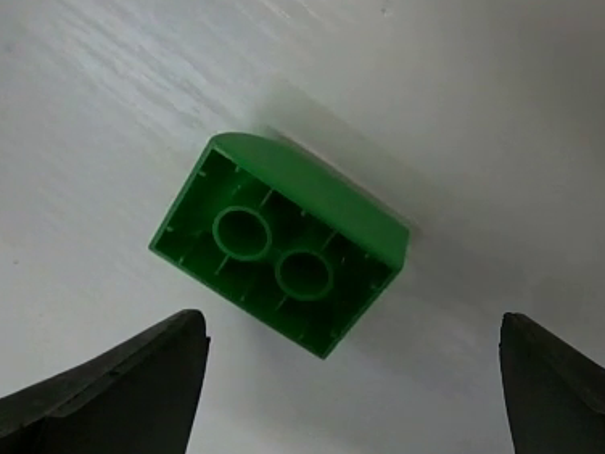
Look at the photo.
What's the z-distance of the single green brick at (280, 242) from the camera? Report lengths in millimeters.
Approx. 136mm
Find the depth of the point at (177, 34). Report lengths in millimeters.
Approx. 143mm
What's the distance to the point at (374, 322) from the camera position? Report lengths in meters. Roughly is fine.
Approx. 0.16m
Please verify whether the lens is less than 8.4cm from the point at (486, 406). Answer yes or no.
No
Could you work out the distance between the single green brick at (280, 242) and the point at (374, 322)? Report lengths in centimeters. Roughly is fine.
Approx. 4cm
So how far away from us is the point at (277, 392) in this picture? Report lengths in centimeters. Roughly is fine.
Approx. 18cm
